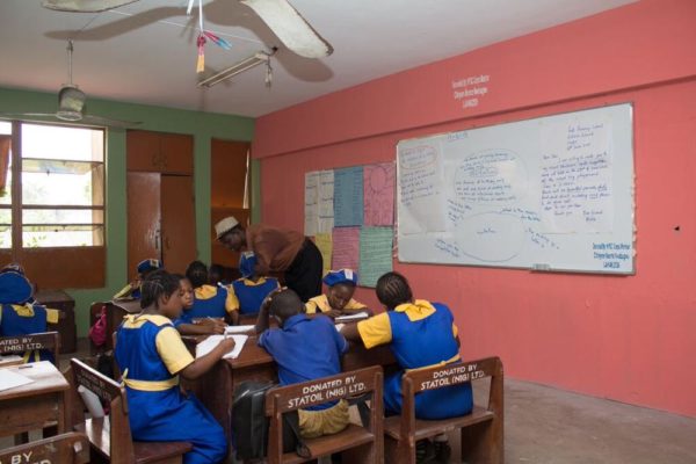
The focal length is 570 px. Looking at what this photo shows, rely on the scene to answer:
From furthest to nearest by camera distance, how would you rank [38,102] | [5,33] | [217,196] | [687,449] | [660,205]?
1. [217,196]
2. [38,102]
3. [5,33]
4. [660,205]
5. [687,449]

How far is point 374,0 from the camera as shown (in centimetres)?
360

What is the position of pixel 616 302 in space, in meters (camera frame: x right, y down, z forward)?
(1.79, 0.47, 3.78)

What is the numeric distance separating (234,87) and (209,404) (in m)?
3.95

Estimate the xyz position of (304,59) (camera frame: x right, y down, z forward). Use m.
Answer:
(-0.38, -1.49, 4.90)

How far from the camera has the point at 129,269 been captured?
6.54m

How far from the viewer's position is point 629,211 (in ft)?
12.1

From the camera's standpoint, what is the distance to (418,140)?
199 inches

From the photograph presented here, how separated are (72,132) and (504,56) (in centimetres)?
470

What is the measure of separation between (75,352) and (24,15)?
10.5ft

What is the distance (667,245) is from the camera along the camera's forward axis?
3.54 m

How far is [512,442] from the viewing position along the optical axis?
312 cm

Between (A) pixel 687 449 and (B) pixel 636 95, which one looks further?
(B) pixel 636 95

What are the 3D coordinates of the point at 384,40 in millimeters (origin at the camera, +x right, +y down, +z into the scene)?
(280, -1473, 4340)

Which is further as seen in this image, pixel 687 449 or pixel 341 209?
pixel 341 209

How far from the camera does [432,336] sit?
248 centimetres

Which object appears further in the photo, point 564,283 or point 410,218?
point 410,218

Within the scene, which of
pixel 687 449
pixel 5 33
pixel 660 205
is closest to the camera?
pixel 687 449

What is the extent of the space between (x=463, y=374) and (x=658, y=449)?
1.49 meters

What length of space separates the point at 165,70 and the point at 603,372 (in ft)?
14.5

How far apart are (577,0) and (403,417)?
284 centimetres

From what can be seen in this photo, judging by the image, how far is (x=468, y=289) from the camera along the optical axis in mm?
4703

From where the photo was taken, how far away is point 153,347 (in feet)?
6.99
